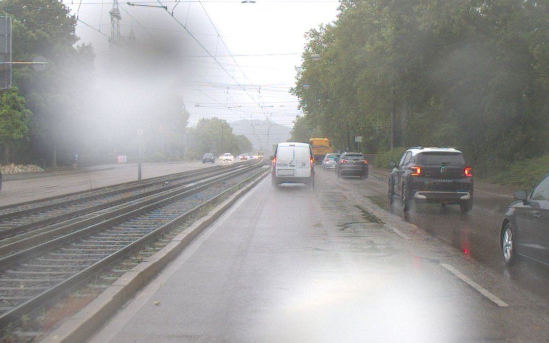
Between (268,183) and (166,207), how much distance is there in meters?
7.44

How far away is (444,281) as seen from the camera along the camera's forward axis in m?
9.22

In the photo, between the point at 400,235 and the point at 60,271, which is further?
the point at 400,235

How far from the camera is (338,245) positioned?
12.6m

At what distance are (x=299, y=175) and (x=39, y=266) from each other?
19669 mm

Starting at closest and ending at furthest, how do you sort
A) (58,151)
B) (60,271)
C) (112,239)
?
(60,271) → (112,239) → (58,151)

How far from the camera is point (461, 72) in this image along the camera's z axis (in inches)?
1642

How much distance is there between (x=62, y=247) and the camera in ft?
46.3

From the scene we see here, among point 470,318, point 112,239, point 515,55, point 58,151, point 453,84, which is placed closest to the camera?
point 470,318

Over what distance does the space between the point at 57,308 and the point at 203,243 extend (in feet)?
16.6

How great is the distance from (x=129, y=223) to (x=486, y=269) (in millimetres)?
10492

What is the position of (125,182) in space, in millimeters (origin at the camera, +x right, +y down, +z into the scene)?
(-7346, 503, 39538)

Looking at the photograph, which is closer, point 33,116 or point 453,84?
point 453,84

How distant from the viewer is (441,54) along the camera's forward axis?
137 ft

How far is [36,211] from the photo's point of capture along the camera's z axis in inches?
885

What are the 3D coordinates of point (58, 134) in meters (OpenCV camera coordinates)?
(-19.16, -3.10, 71.52)

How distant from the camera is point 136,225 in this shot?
59.7ft

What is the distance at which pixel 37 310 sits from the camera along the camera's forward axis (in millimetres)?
8361

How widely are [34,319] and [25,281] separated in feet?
8.85

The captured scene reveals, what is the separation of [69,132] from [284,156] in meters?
47.1

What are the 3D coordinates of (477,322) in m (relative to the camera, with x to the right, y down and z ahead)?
(1.81, 1.28, 7.04)

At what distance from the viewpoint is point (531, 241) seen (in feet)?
32.6

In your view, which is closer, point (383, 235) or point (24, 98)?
point (383, 235)
